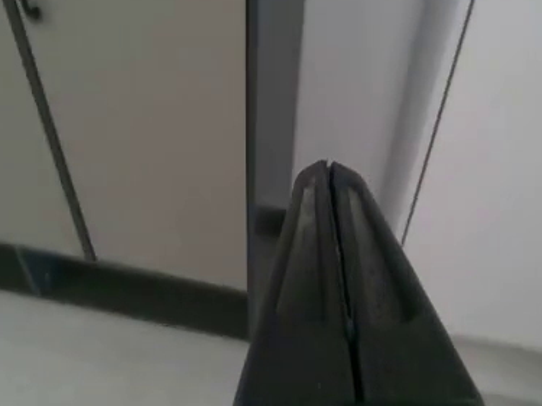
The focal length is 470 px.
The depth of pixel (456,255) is 57.9 cm.
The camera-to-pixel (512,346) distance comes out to 73.5 cm.
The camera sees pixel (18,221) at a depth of 72.4 cm.
